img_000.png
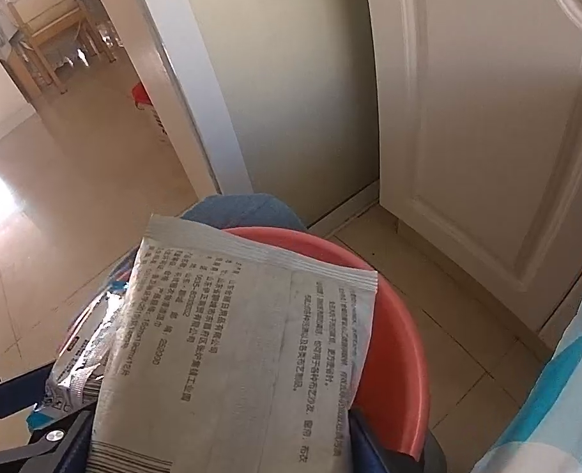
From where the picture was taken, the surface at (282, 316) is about 11.9cm away.
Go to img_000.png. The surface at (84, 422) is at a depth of 8.6cm.
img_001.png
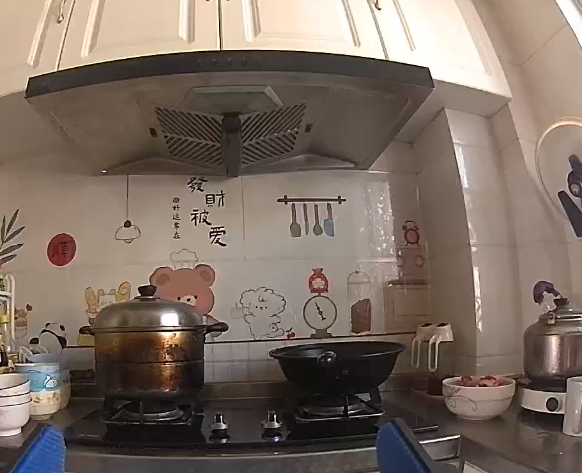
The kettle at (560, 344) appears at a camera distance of 65.3cm.
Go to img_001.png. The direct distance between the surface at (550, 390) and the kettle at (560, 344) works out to 9.5cm.
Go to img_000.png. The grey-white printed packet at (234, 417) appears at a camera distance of 9.3cm.
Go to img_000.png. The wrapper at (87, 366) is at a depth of 16.4cm.
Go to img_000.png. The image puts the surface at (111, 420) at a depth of 8.7cm.
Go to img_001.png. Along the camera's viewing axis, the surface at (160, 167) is 117.2cm out.
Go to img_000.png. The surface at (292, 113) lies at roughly 64.2cm from the camera.
